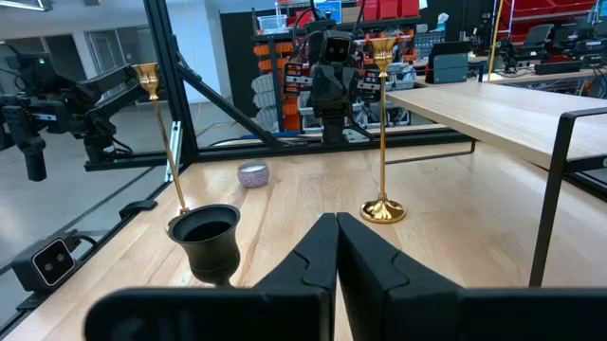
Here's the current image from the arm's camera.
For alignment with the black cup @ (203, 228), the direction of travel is left.
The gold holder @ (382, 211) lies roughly thirty-five centimetres from the fingertips.
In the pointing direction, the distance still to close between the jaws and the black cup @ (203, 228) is three centimetres.
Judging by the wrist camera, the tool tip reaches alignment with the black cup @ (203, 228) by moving down.
